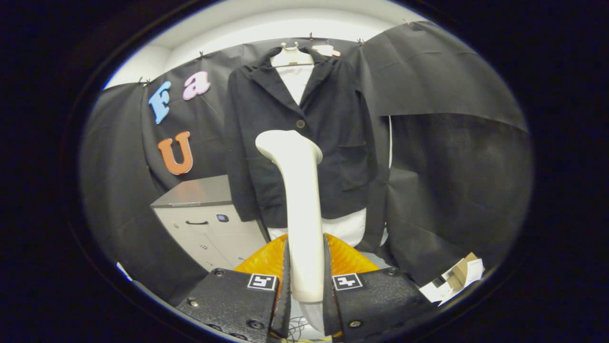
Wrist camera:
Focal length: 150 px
> Give me the depth of the white shirt at (297, 81).
14.6 in
> Please report the distance between the lens and the grey cabinet at (204, 219).
17.6 in
> Say how far the white shirt at (297, 81) is from the garment steamer at (297, 200).
16.2 in
> Along the viewing direction, how far away is the dark jacket at (332, 124)?
16.3 in
